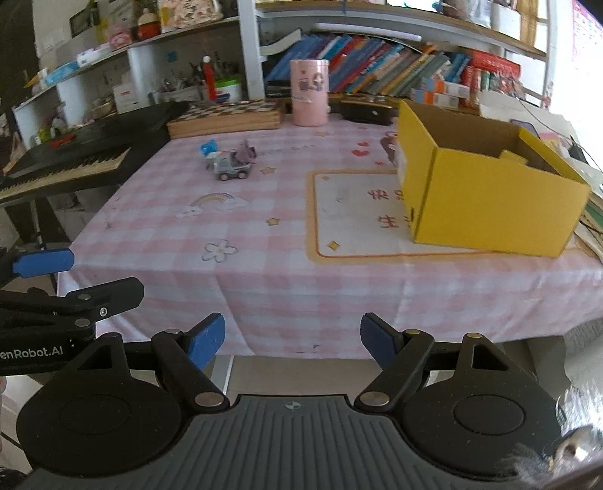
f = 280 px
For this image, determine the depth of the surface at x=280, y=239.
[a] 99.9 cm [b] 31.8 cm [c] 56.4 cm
[b] 31.8 cm
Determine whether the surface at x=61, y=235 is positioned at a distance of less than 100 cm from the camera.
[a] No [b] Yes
[a] No
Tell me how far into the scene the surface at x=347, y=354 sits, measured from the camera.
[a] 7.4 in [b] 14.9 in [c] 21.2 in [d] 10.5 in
[b] 14.9 in
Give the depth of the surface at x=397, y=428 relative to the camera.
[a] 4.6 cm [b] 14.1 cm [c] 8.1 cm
[a] 4.6 cm
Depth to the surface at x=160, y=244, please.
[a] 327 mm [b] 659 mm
[a] 327 mm
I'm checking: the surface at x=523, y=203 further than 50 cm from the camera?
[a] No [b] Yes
[a] No
